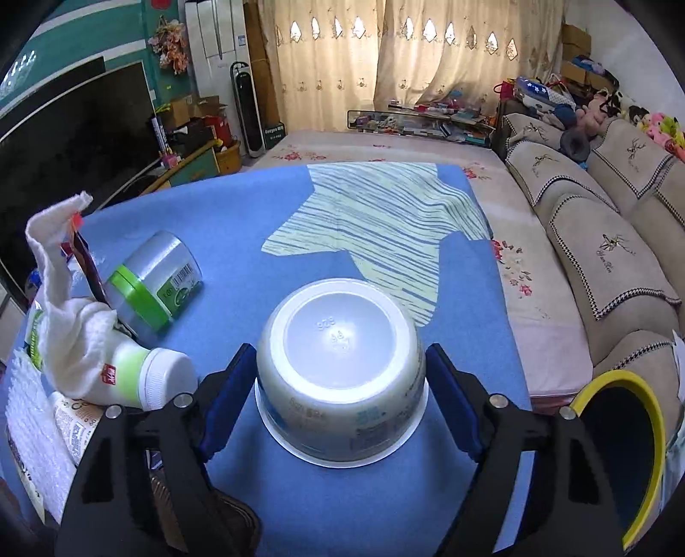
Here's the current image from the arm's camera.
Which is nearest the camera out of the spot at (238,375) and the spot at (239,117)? spot at (238,375)
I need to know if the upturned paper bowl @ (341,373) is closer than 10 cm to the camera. Yes
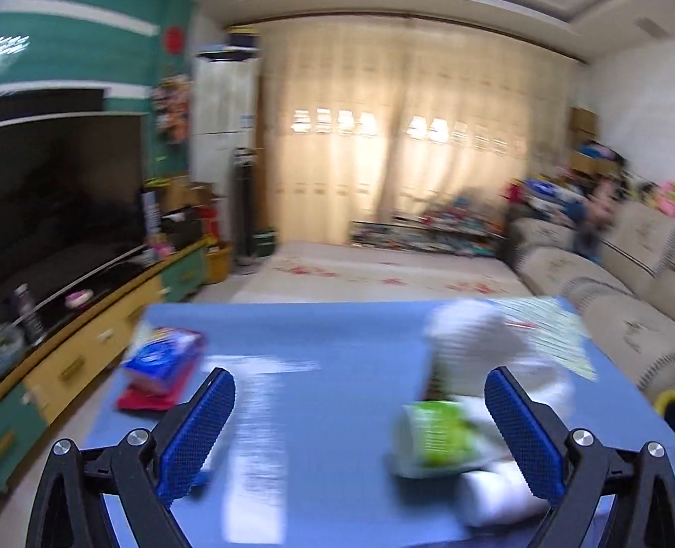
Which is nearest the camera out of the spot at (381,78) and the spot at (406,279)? spot at (406,279)
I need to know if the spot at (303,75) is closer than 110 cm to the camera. No
